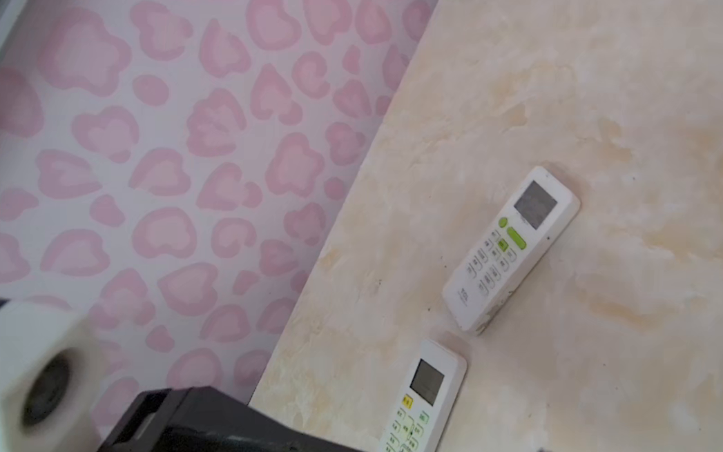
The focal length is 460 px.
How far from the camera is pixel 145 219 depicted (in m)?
0.669

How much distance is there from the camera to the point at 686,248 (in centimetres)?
25.7

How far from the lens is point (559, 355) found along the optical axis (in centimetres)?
30.8

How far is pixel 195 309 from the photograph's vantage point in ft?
2.352

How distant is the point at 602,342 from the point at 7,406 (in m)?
0.287

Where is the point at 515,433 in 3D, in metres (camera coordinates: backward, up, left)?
(-0.316, -0.139, -0.111)

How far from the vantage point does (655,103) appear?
0.309m

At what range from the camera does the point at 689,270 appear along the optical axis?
251mm

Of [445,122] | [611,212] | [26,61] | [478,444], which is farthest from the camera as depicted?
[26,61]

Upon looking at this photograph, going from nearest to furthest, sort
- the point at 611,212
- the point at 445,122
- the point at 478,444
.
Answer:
1. the point at 611,212
2. the point at 478,444
3. the point at 445,122

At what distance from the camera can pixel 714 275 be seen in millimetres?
238

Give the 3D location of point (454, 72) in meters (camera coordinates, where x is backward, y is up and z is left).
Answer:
(-0.561, 0.177, -0.119)

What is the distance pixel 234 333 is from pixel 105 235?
20.8 centimetres

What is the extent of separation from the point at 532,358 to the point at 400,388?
0.149 m

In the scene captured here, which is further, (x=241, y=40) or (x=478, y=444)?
(x=241, y=40)

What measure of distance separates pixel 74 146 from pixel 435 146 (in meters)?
0.420

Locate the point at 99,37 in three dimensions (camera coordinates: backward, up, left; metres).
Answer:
(-0.608, 0.202, 0.288)

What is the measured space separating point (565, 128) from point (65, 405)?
364 millimetres

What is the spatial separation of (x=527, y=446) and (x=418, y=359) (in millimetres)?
124

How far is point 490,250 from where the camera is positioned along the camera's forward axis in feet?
1.237

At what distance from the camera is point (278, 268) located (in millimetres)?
750

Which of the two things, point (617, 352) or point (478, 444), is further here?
point (478, 444)
